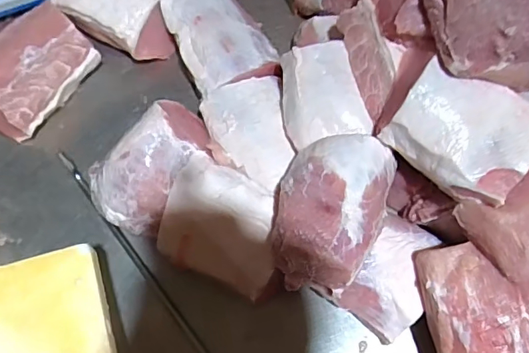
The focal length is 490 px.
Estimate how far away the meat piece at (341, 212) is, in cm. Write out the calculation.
Endpoints: (347, 134), (312, 287)
Physical size ≈ 17.2 cm
Size in the image = √((347 - 312)² + (287 - 134)²) = 157 px
Distance = focal length × physical size / size in the image = 490 × 17.2 / 157 = 53.7 cm
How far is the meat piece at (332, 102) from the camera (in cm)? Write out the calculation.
Endpoints: (310, 45), (331, 136)
Physical size ≈ 11.0 cm
Size in the image = √((331 - 310)² + (136 - 45)²) = 93 px
Distance = focal length × physical size / size in the image = 490 × 11.0 / 93 = 58.0 cm
